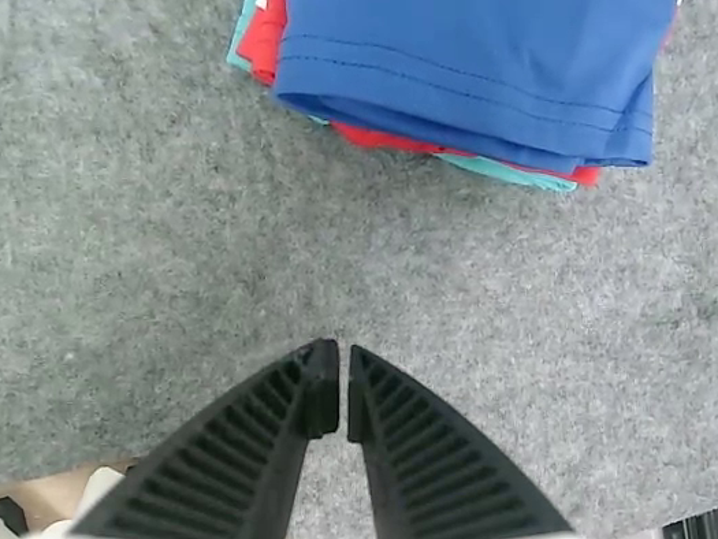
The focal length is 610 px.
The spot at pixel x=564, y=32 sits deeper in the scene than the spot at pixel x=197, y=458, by 10 cm.
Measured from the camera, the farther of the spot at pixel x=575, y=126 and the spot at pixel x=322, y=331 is the spot at pixel x=322, y=331.
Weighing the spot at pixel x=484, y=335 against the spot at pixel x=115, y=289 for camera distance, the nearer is the spot at pixel x=115, y=289.
